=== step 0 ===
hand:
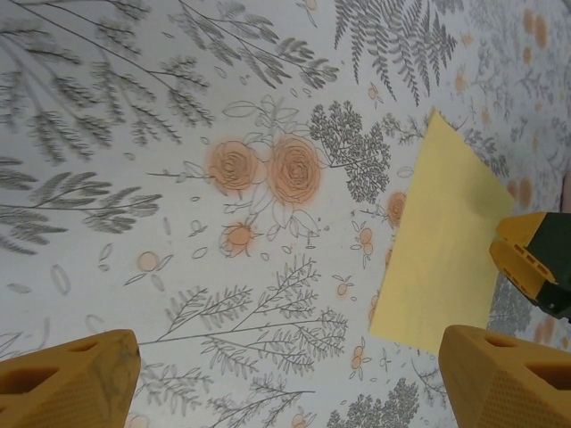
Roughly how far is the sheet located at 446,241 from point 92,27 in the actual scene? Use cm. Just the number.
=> 30.7
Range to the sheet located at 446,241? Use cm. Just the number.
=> 32.0
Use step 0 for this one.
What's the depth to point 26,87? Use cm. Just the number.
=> 13.4
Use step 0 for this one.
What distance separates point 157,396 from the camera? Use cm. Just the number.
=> 16.9
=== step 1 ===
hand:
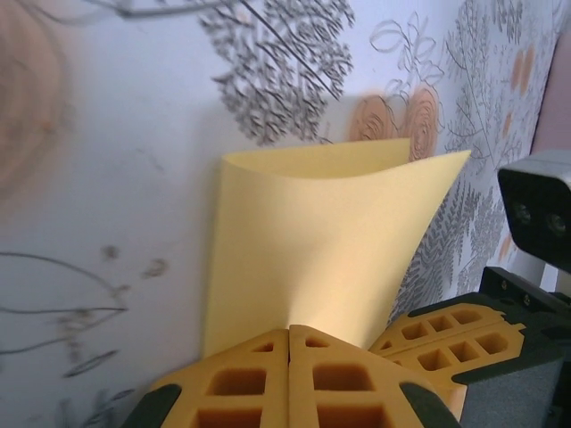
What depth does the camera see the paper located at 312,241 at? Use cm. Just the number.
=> 8.9
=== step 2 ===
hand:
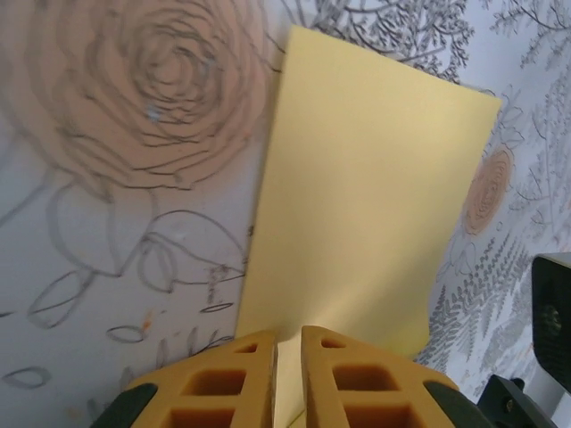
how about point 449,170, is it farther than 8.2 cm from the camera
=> yes
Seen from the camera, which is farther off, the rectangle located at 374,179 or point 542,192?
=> point 542,192
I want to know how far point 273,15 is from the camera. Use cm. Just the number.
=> 6.2
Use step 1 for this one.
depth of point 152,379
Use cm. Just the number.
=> 6.7
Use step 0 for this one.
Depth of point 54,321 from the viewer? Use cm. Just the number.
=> 14.2
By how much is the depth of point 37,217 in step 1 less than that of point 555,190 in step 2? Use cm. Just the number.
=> 17.5
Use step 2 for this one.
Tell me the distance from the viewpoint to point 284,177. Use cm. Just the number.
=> 7.6
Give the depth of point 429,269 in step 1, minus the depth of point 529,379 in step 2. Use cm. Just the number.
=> -29.1
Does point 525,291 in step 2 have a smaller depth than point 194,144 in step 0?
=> no
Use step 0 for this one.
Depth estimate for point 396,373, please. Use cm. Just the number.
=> 28.3
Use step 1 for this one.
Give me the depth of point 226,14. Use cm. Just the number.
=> 6.2
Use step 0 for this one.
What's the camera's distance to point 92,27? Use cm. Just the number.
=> 14.6
